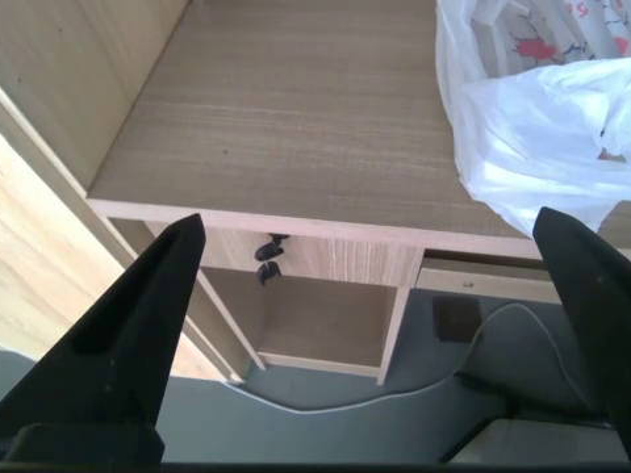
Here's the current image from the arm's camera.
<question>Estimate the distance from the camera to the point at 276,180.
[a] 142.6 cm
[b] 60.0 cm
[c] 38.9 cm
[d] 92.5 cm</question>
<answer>c</answer>
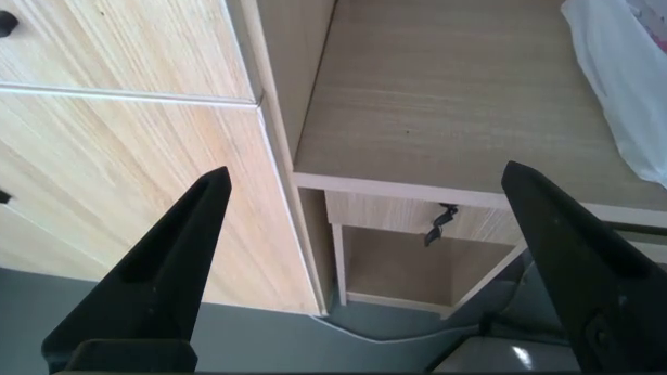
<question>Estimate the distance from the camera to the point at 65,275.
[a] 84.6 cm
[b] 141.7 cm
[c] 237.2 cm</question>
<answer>a</answer>
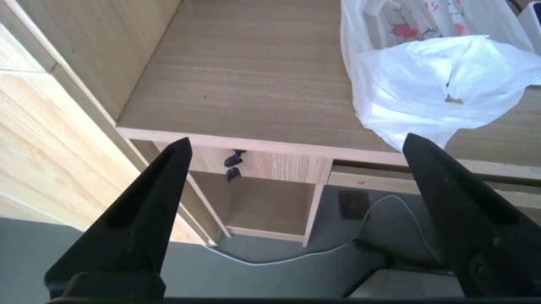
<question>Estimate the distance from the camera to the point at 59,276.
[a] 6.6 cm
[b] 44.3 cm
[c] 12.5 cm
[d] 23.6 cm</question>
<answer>a</answer>
